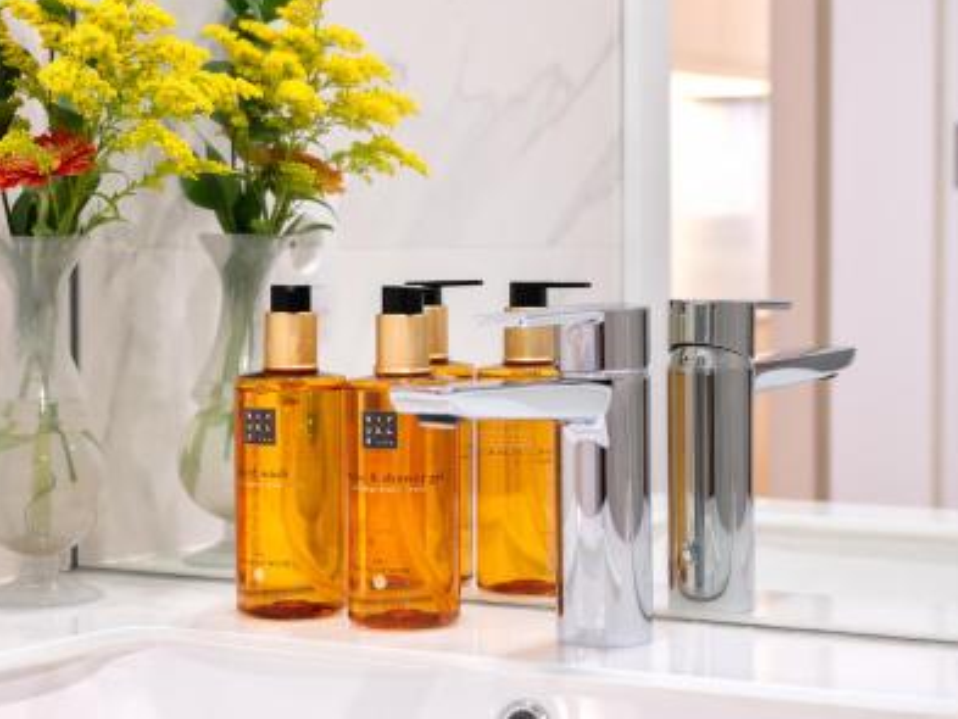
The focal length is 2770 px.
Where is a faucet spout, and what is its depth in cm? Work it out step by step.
Location: (508, 400)
Edge pixels: (393, 400), (608, 400)
Span in pixels = 608 - 393 = 215 px
Physical span ≈ 10.8 cm
Depth = focal length · physical span / span in pixels = 2770 · 10.8 / 215 = 139.1 cm
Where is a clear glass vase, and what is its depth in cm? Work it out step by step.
Location: (40, 432)
Edge pixels: (35, 603), (40, 237)
Span in pixels = √((40 - 35)² + (603 - 237)²) = 366 px
Physical span ≈ 21.3 cm
Depth = focal length · physical span / span in pixels = 2770 · 21.3 / 366 = 161.2 cm
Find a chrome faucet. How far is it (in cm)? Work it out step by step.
Location: (583, 461)
Edge pixels: (552, 310), (625, 644)
Span in pixels = √((625 - 552)² + (644 - 310)²) = 342 px
Physical span ≈ 17.8 cm
Depth = focal length · physical span / span in pixels = 2770 · 17.8 / 342 = 144.2 cm
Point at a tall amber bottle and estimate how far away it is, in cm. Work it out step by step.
Location: (400, 486)
Edge pixels: (396, 286), (405, 627)
Span in pixels = √((405 - 396)² + (627 - 286)²) = 341 px
Physical span ≈ 18.4 cm
Depth = focal length · physical span / span in pixels = 2770 · 18.4 / 341 = 149.5 cm
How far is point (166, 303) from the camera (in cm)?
175.4
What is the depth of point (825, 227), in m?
1.50
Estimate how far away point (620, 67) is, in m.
1.56
